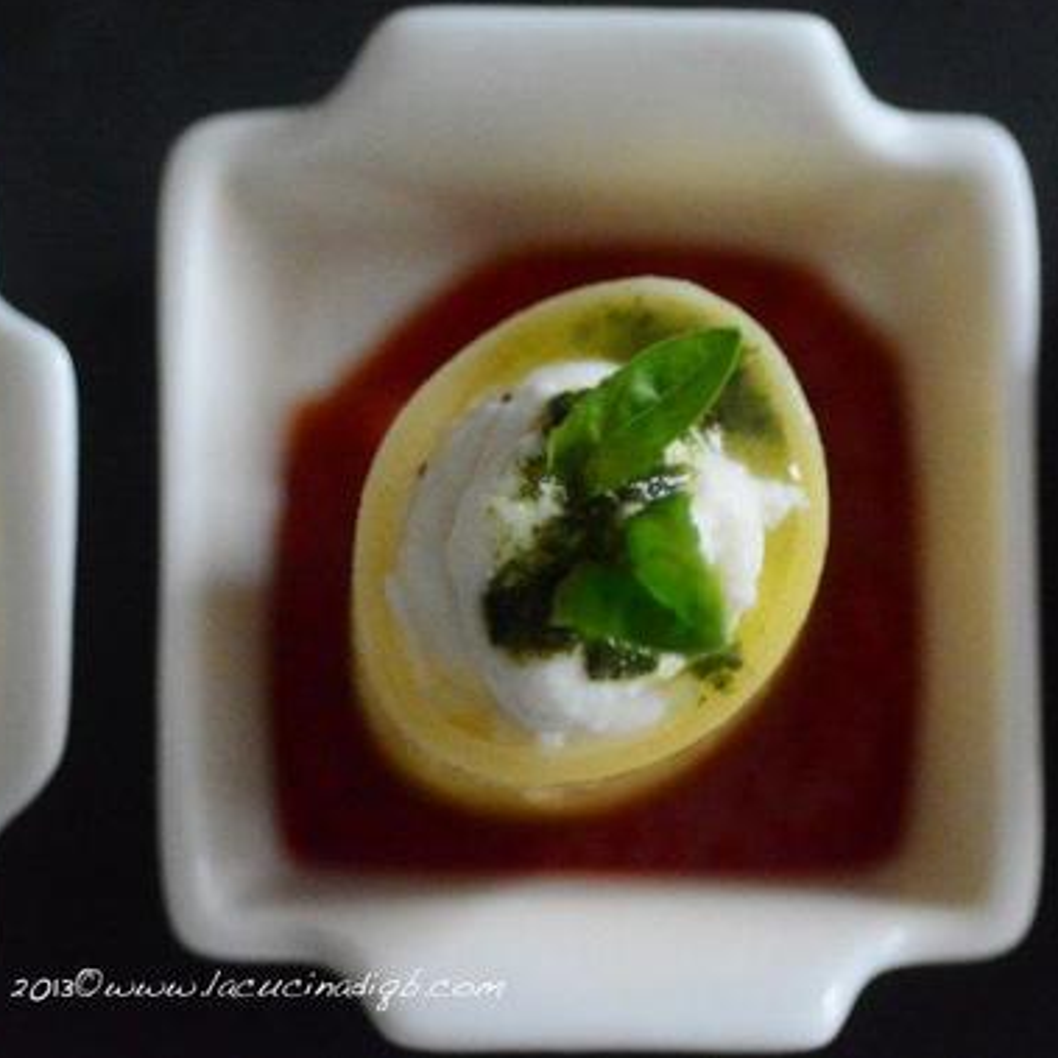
the depth at the white square ceramic dish at (456, 202)? I'd estimate 0.34 m.
Depth of the spot at (1028, 26) minus depth of the white mousse at (503, 523)? The spot at (1028, 26) is farther by 0.05 m.
How far off is the green basil leaf at (643, 408) from whoever took this picture? It's 0.30 m away.
Measure how far the green basil leaf at (643, 408) and the spot at (984, 847) are from each other. My estimate is 0.06 m.
Need depth of the spot at (984, 847) from the camera. It's about 0.31 m away.
What's the distance to the spot at (20, 274) from the camera position? Around 0.35 m.
So how far away from us is the spot at (489, 241) in this picture? I'd estimate 0.34 m.
